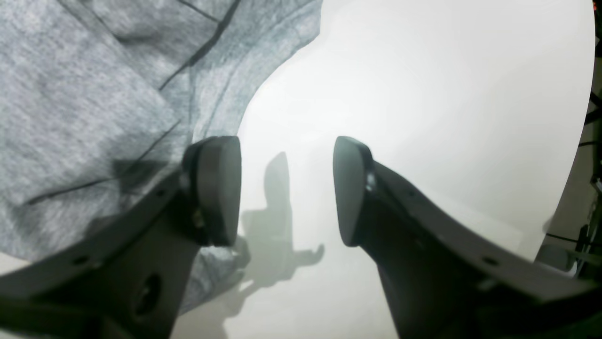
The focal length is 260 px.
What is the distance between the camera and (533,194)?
0.964 ft

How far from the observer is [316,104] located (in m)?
0.170

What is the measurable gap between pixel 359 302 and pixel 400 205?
0.194 meters

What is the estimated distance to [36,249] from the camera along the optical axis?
0.129 meters

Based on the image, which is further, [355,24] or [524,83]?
[524,83]

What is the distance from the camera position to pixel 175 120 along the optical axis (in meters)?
0.137

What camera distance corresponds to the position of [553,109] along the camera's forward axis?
0.271 metres

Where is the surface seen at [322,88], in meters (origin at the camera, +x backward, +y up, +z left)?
(-0.169, 0.053, -0.014)

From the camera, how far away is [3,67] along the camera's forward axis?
0.346ft

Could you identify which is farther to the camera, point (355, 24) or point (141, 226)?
point (355, 24)

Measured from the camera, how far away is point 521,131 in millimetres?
258

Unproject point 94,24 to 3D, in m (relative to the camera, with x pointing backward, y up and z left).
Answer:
(-0.112, 0.064, 0.091)

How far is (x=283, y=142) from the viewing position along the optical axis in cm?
16.8

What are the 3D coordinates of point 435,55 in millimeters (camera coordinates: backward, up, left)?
(-197, 87, -102)

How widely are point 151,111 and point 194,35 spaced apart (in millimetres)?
45

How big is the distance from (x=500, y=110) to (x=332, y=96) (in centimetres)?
17.7

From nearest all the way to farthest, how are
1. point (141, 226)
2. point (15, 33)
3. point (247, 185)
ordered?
1. point (141, 226)
2. point (15, 33)
3. point (247, 185)

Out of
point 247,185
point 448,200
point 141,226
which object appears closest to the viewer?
point 141,226

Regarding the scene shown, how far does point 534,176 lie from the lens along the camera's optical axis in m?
0.285

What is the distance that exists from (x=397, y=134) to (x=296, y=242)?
11.4cm

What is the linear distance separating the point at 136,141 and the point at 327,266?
15.8cm

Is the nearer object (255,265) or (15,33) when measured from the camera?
(15,33)

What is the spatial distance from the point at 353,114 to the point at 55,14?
161 mm
